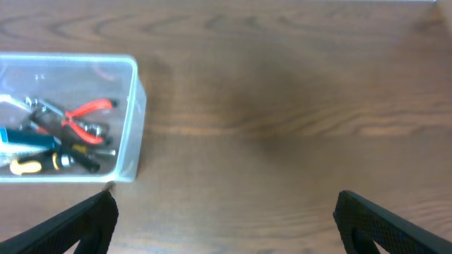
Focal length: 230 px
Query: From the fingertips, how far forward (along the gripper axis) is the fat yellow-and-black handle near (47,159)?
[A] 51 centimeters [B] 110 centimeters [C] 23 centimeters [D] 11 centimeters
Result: C
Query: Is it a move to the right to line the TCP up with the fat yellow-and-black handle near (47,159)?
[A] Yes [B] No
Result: B
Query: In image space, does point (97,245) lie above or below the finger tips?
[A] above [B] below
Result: B
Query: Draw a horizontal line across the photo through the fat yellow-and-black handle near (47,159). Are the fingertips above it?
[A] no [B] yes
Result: A
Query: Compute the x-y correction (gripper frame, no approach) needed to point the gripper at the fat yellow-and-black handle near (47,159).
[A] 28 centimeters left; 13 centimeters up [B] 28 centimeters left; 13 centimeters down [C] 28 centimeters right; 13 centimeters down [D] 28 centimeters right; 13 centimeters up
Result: B
